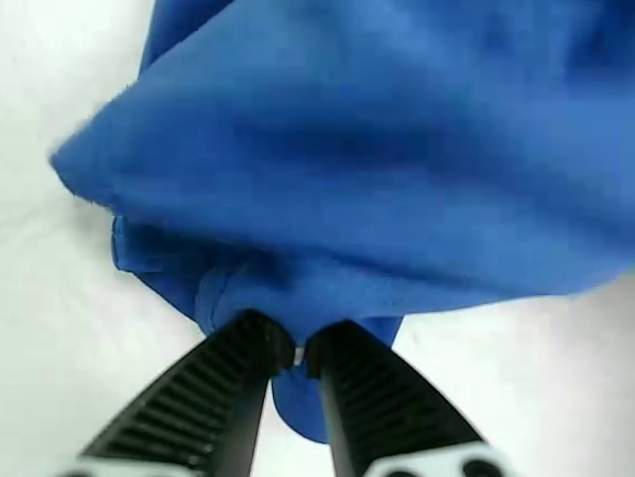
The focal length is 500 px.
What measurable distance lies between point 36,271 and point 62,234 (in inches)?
0.66

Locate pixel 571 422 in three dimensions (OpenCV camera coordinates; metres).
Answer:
(0.086, 0.062, 0.168)

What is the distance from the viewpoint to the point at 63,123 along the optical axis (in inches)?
6.12

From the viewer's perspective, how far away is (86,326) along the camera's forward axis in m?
0.17

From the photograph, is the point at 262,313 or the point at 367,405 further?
the point at 262,313

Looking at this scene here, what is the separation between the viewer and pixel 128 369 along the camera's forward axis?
0.17 m

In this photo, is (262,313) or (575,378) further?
(575,378)

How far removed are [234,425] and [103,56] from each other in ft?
0.38

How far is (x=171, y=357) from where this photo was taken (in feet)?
0.57

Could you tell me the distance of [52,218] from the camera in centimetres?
16.3

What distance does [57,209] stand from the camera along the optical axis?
0.16 m

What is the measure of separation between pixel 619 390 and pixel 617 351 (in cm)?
1.4

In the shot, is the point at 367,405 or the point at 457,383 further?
the point at 457,383

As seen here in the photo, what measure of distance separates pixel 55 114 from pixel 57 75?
0.038 feet

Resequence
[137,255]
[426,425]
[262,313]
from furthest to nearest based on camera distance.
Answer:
[137,255] → [262,313] → [426,425]

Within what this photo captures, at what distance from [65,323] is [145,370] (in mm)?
32

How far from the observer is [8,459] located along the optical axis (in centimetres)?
18.8

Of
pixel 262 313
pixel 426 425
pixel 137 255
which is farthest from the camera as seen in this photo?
pixel 137 255

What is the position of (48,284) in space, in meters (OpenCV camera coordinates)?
(-0.091, 0.016, 0.169)

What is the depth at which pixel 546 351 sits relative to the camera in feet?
0.53

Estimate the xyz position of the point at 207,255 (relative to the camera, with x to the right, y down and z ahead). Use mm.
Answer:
(-34, 5, 153)

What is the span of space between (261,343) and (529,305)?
0.09 m

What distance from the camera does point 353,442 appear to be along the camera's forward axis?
8.5 centimetres
